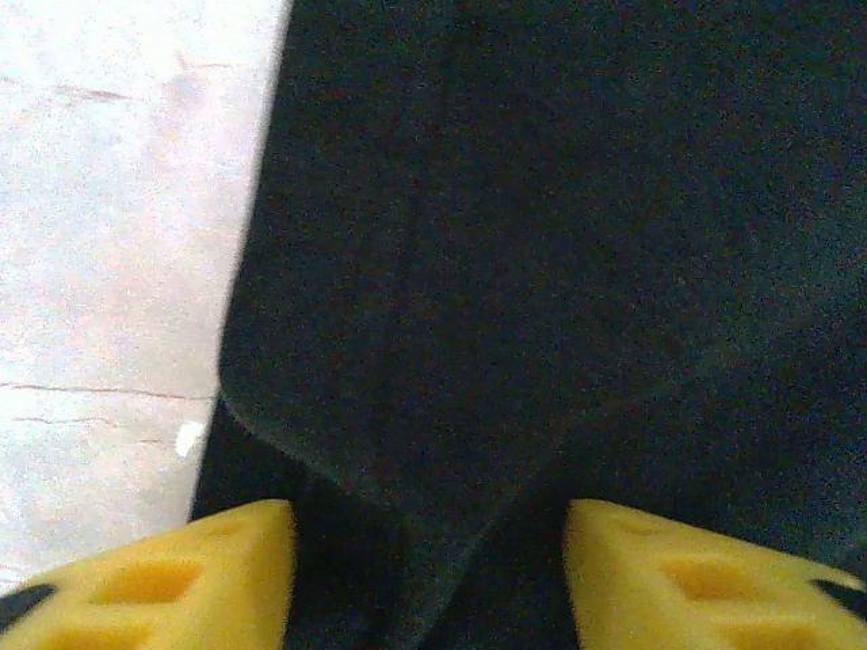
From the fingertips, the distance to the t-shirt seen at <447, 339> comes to 1.3 inches.
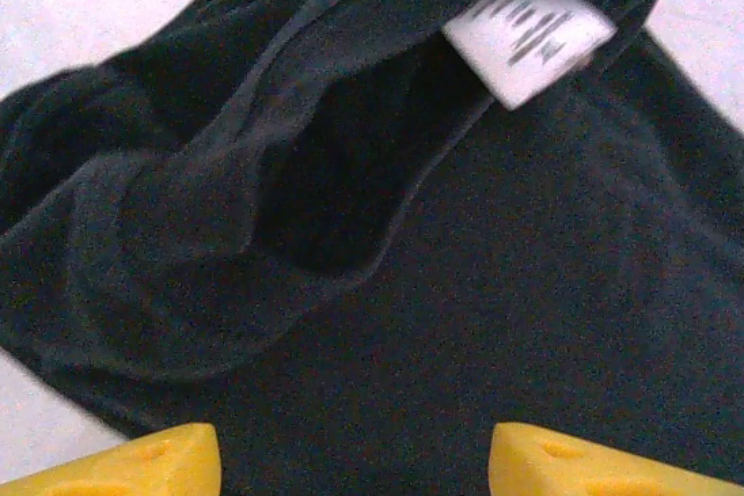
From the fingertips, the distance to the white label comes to 4.1 inches.
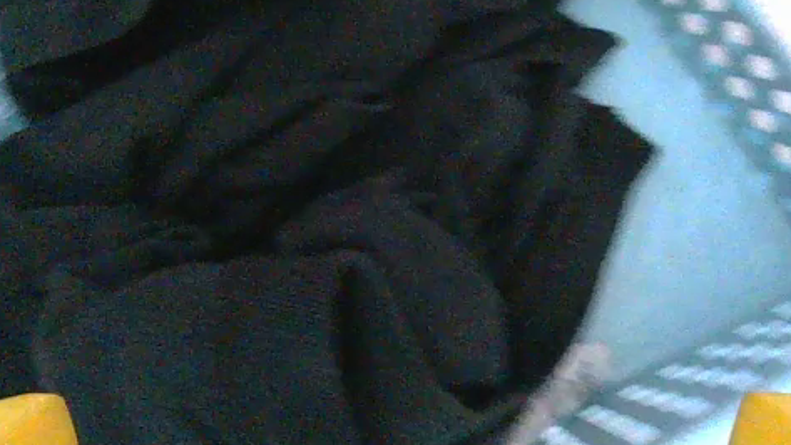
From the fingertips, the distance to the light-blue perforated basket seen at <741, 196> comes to 7.8 inches.
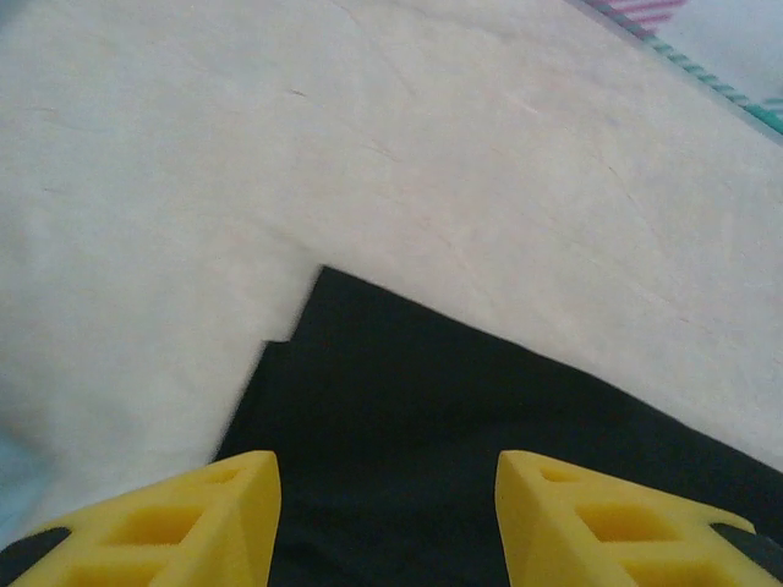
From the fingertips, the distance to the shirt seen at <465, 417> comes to 5.9 inches.
